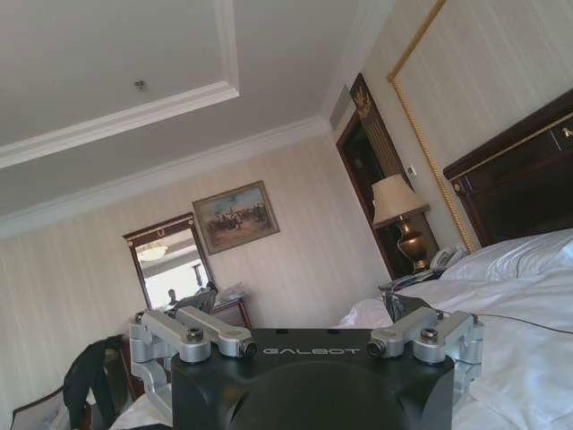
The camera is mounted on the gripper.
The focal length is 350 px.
Could you check if the surface at <145, 15> is closer to the camera than 4.6 feet?
A. No B. Yes
Answer:
A
In this picture, how far from the camera is the surface at <479, 58>?
A. 11.4 feet B. 22.6 feet C. 5.7 feet
Answer:
C
From this vantage point, how far off is the surface at <377, 252>?
A. 19.8 feet B. 12.8 feet
Answer:
B
Check whether the distance from the camera to the surface at <149, 24> is below 3.2 feet.
A. Yes B. No
Answer:
B
Not the pixel distance, the real one: how far is the surface at <33, 380> from the surface at <149, 24>?
A. 19.1 feet B. 6.7 feet C. 32.3 feet D. 11.3 feet
Answer:
D
